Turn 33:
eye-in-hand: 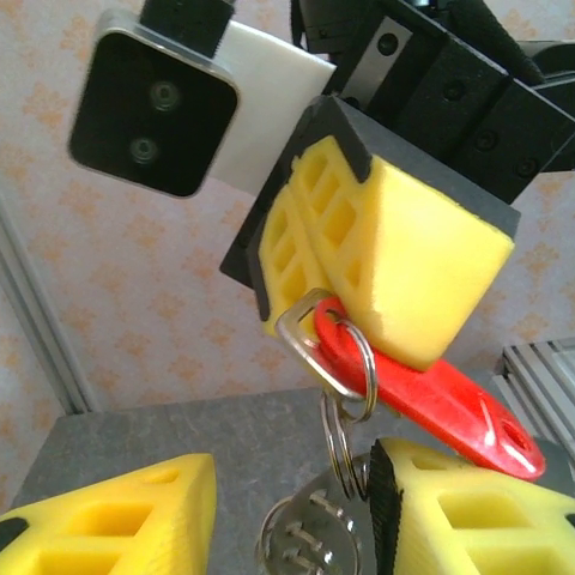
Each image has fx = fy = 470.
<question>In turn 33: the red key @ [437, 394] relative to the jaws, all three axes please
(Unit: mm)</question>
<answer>right 25, up 20, back 3</answer>
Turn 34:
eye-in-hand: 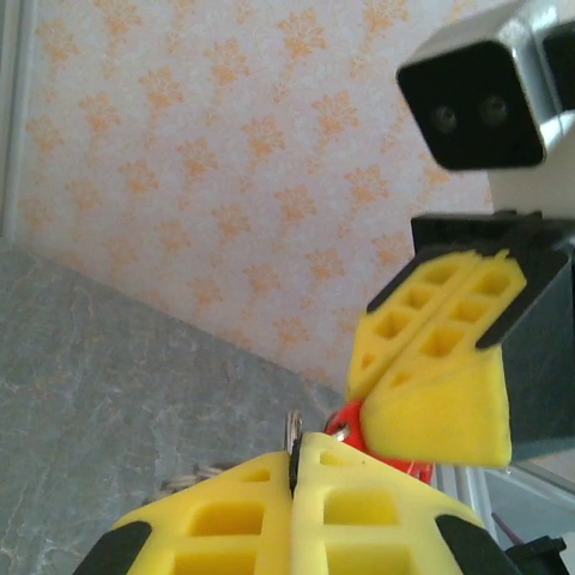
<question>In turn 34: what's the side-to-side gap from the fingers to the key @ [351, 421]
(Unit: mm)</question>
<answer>right 15</answer>
